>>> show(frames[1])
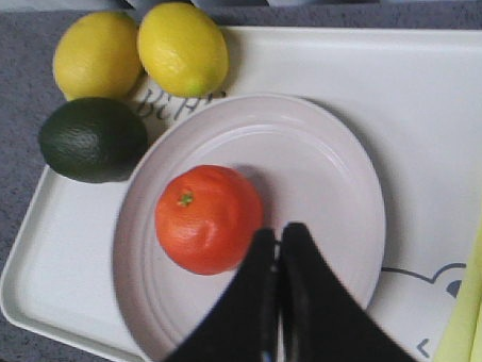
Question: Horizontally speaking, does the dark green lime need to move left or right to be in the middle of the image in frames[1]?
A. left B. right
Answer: B

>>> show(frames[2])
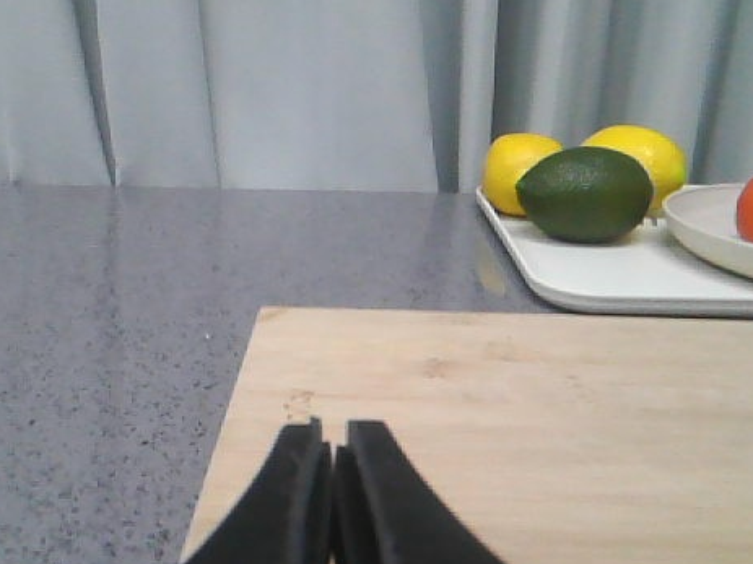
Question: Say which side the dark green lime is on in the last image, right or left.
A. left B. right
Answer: B

